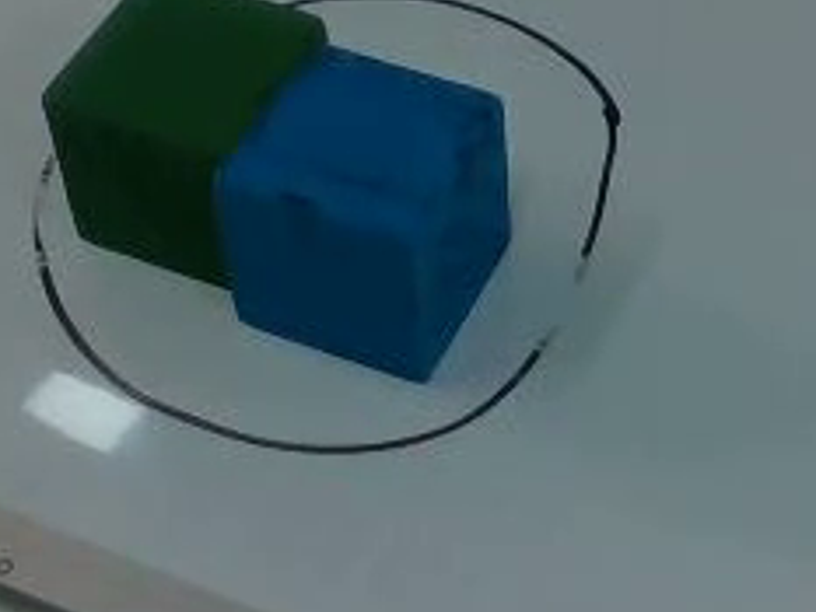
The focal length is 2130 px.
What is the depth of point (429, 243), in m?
0.46
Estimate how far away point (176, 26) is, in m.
0.50
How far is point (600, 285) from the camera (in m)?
0.51
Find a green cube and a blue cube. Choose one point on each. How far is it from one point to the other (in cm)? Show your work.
Green cube: pixel (176, 75), depth ≈ 48.8 cm
Blue cube: pixel (365, 197), depth ≈ 45.9 cm
Gap in the image plane ≈ 5.4 cm
Depth gap = 48.8 - 45.9 = 2.9 cm
Straight-line distance = √(gap in the image plane² + depth gap²) = √(5.4² + 2.9²) = 6.1 cm
